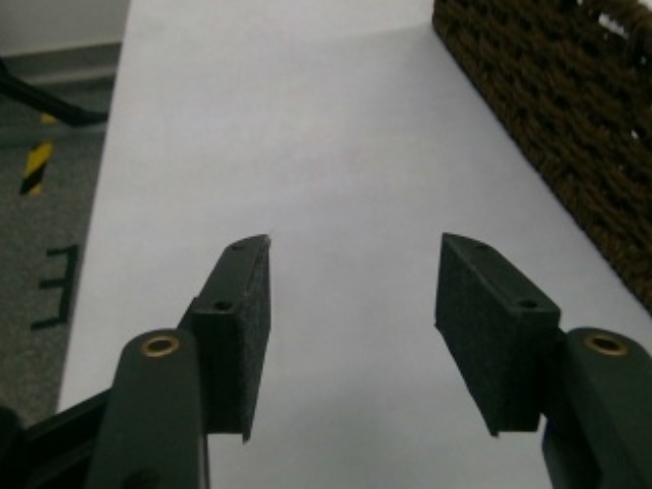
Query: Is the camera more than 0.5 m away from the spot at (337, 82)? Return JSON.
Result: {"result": false}
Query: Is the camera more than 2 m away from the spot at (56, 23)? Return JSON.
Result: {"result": false}
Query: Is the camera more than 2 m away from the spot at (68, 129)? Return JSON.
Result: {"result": false}
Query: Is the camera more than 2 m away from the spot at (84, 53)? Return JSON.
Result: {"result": false}
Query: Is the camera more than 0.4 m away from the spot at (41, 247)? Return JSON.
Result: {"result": true}
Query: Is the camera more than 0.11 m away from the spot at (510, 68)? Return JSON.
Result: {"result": true}
